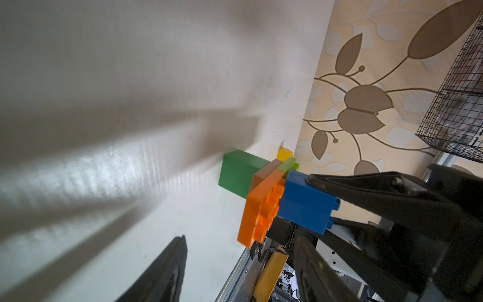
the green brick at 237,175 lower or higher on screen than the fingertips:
higher
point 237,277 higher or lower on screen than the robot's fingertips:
lower
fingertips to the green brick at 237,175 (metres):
0.073
